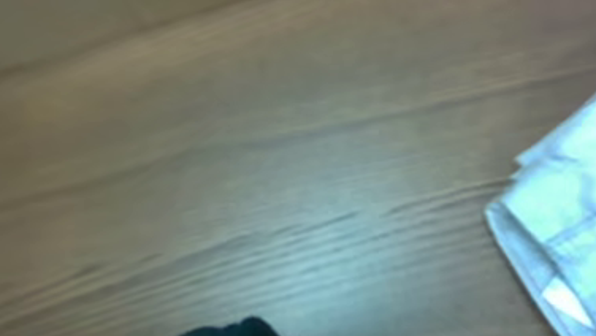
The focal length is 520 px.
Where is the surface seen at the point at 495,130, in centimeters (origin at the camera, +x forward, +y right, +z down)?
(50.2, 17.7, -3.4)

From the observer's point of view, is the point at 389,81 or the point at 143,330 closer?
the point at 143,330

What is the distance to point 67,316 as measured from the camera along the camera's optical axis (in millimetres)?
491

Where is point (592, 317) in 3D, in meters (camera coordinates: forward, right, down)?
(0.400, 0.209, 0.108)

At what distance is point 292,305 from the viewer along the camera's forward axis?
1.553 feet

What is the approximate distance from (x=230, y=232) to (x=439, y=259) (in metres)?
0.192

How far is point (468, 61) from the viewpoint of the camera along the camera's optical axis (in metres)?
0.525

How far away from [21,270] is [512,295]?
0.476 meters

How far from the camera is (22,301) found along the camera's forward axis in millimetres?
499

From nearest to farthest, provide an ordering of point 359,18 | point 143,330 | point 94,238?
point 143,330 < point 94,238 < point 359,18

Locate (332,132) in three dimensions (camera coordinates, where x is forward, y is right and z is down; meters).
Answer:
(0.518, 0.031, -0.035)

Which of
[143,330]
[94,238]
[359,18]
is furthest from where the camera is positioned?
[359,18]

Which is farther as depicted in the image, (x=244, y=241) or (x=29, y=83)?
(x=29, y=83)

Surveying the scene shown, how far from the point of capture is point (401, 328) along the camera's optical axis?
1.507 ft

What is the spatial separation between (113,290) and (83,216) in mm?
88

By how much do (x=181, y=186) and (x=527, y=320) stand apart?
1.091 ft

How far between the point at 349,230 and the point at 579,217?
0.178m

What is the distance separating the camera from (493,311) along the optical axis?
1.498 ft

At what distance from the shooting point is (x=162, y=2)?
53.4cm

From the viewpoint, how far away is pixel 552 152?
16.35 inches

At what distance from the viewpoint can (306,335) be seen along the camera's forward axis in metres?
0.465

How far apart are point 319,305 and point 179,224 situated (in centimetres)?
15.7

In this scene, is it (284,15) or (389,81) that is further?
(284,15)
